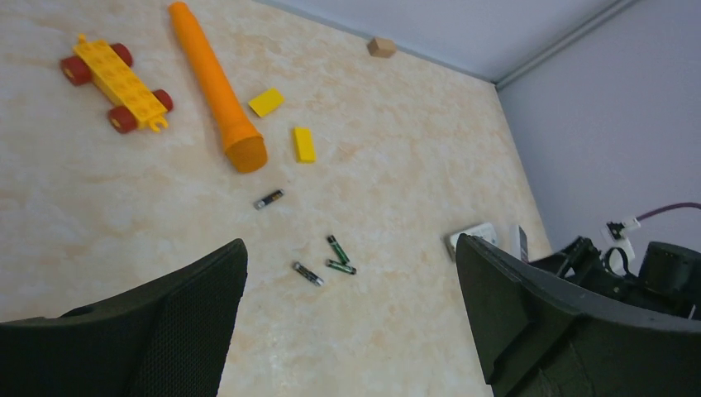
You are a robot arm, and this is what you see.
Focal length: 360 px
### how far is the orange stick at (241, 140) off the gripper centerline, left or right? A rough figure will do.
0.13 meters to the left.

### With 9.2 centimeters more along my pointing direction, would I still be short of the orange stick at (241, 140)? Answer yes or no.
Yes.

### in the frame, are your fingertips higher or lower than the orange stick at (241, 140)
Lower.

